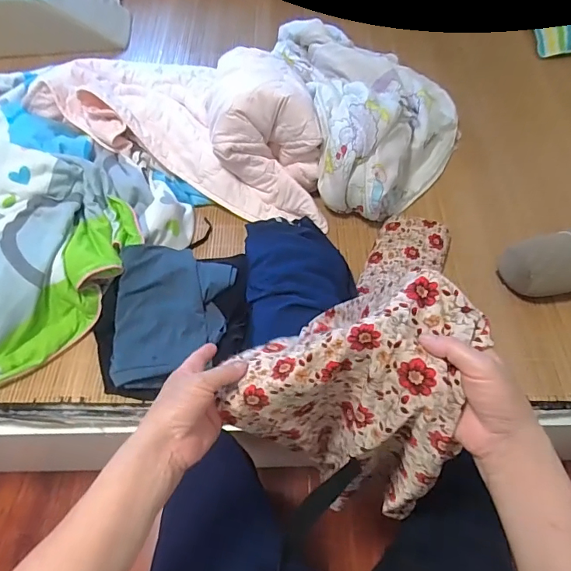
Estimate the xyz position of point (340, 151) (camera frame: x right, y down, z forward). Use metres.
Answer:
(0.103, -0.251, 0.828)

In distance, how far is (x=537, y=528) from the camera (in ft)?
1.071

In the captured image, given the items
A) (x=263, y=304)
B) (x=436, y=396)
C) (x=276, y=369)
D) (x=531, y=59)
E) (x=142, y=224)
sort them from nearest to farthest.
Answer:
(x=436, y=396) → (x=276, y=369) → (x=263, y=304) → (x=142, y=224) → (x=531, y=59)

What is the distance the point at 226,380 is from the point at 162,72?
92.1cm

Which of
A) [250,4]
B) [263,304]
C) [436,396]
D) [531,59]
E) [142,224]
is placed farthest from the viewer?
[250,4]

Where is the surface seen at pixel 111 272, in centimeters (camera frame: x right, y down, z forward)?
(-30.5, -2.3, 77.5)

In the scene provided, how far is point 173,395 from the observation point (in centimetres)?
41.1

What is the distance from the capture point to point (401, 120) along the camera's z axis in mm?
881

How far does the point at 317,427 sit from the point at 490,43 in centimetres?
125.5

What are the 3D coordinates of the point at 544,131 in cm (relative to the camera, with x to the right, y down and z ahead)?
(67.3, -40.0, 115.0)

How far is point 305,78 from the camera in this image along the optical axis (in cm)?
98.8

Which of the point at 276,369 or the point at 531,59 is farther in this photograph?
the point at 531,59

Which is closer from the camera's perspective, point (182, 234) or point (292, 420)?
point (292, 420)

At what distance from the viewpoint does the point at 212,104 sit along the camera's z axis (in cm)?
84.5

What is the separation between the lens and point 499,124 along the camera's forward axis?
113.7cm

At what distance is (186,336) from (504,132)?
37.37 inches

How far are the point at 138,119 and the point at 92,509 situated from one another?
777mm

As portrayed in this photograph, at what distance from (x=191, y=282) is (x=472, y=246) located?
0.565 metres

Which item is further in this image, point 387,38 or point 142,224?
point 387,38

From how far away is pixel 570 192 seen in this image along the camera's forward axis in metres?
1.034

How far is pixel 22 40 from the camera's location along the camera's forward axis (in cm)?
120.3

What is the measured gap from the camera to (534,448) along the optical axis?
13.39 inches

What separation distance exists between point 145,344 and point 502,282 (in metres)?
0.652
